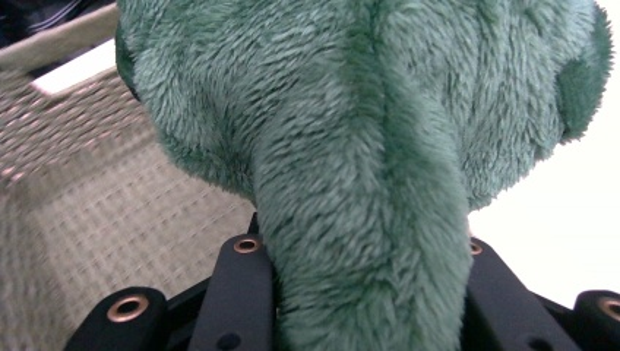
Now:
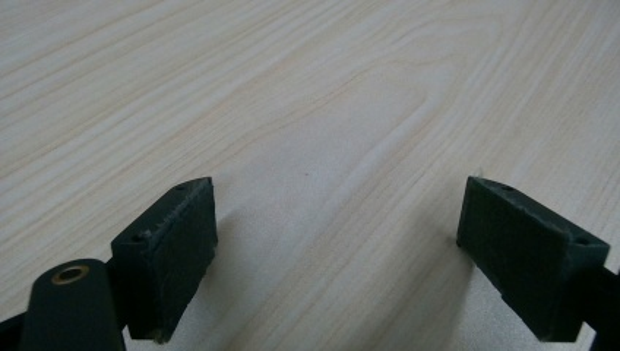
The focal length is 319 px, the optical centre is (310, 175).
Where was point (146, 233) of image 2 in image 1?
on the gripper
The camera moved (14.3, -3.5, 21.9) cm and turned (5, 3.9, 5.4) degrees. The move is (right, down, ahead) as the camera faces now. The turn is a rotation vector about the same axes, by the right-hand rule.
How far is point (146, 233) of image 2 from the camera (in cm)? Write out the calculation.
Match in image 1: it moves with the camera, so can't triangulate
Depth: about 6.1 cm
